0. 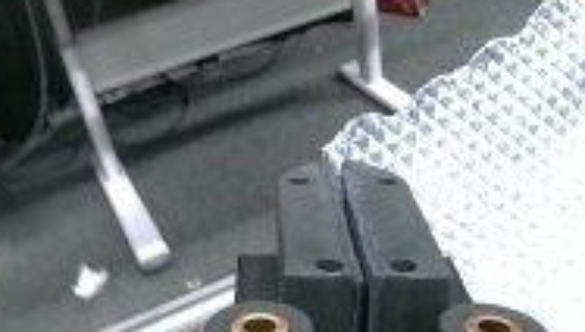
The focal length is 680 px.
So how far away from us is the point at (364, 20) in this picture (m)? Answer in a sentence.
Seen from the camera, the point at (364, 20) lies at a depth of 1.70 metres.

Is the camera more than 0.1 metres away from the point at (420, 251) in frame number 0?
No

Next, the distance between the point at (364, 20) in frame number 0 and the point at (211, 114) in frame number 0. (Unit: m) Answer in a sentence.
The actual distance between the point at (364, 20) in frame number 0 and the point at (211, 114) in frame number 0 is close to 0.48 metres.

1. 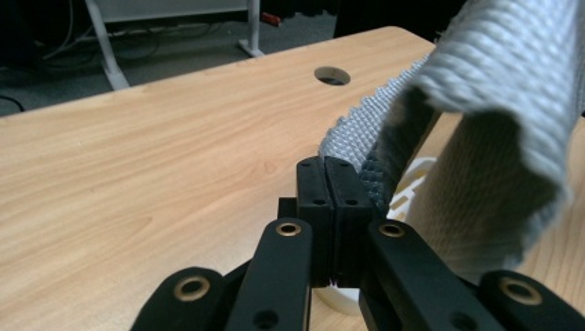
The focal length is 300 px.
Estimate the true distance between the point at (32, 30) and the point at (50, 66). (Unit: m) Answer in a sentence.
Measured in 3D, the distance from the point at (32, 30) to the point at (50, 66) is 0.19 metres.

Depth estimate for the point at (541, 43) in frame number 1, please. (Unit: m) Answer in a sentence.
From the lens, the point at (541, 43) in frame number 1 is about 0.07 metres away.

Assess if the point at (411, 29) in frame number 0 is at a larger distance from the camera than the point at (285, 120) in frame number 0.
Yes

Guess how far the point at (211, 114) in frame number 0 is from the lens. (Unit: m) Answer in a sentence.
The range from the camera to the point at (211, 114) in frame number 0 is 1.84 metres.

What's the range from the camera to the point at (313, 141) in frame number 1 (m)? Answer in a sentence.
Along the camera's viewing axis, the point at (313, 141) in frame number 1 is 0.30 metres out.

